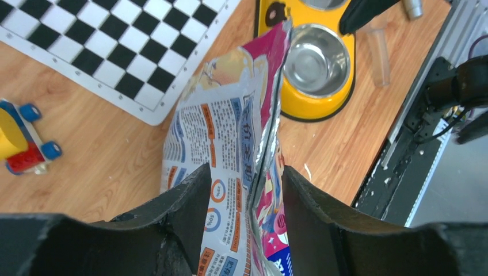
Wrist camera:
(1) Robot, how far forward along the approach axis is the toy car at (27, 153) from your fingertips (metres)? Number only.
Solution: 0.115
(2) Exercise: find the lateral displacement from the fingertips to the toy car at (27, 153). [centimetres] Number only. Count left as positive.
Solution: 30.0
